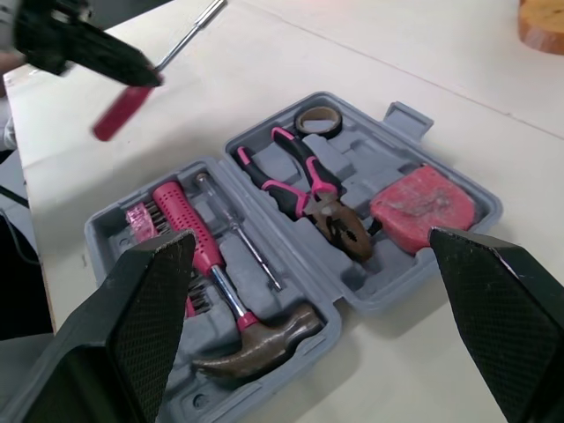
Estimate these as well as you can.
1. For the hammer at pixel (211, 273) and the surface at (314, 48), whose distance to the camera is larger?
the surface at (314, 48)
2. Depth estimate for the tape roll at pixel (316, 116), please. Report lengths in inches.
about 12.8in
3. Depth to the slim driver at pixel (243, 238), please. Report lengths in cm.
about 24.4cm
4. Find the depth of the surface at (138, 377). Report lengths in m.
about 0.063m
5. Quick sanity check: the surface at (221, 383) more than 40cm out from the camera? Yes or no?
no
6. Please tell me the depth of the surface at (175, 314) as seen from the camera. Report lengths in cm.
about 8.3cm
